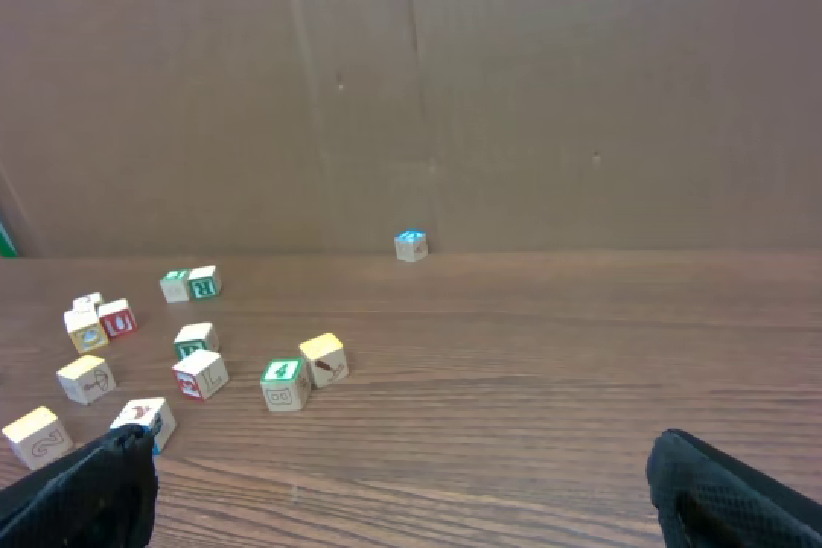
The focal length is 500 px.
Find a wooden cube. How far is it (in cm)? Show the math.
Position in the image: (86, 378)
Edge pixels: (76, 361), (98, 398)
Apparent span = sqrt((98 - 76)^2 + (398 - 361)^2) = 43 px
Physical span ≈ 3.8 cm
Depth = focal length * physical span / apparent span = 500 * 3.8 / 43 = 44.2 cm
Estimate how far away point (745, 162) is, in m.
0.51
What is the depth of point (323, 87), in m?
0.60
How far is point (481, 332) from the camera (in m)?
0.47
